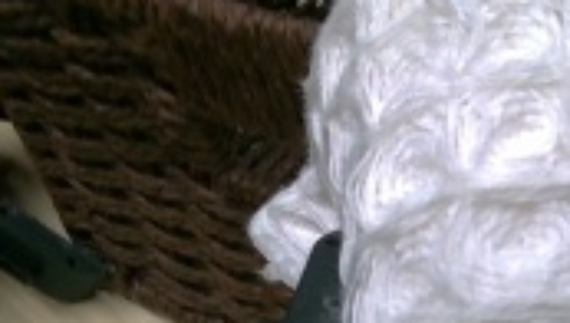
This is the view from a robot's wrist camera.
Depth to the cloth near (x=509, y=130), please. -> The camera is 0.067 m from the cloth near (x=509, y=130).
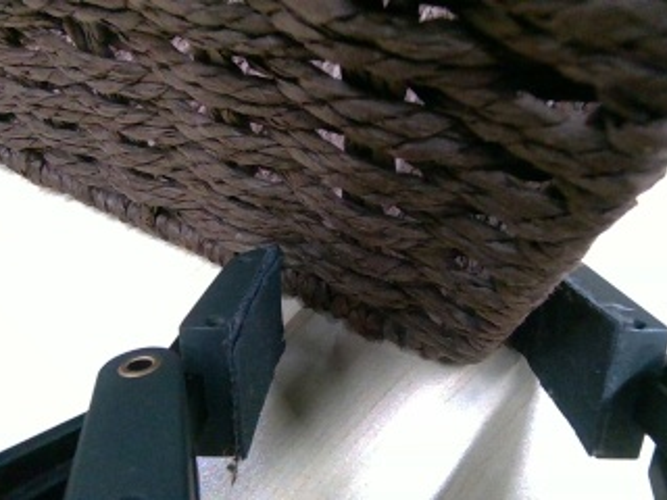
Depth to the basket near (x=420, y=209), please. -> The camera is 0.072 m from the basket near (x=420, y=209).
